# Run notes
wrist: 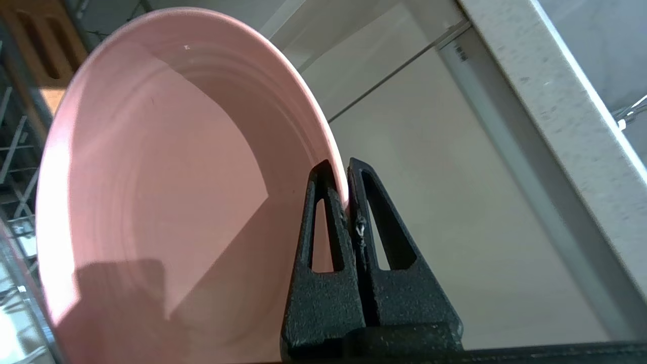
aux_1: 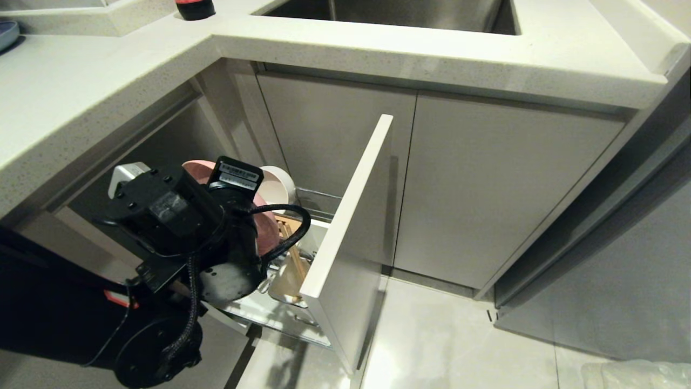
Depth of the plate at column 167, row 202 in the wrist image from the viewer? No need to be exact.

21 cm

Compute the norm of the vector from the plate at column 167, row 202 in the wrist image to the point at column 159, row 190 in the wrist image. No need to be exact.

1 cm

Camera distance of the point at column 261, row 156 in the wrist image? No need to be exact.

17 cm

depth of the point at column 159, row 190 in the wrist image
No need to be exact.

21 cm

